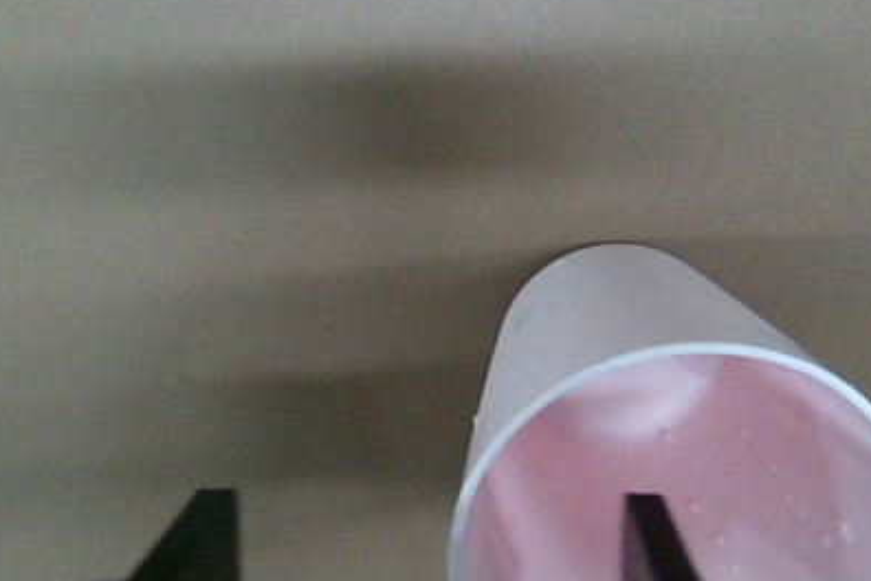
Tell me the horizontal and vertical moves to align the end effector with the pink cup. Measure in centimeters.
The move is 7.3 cm to the right and 1.1 cm up.
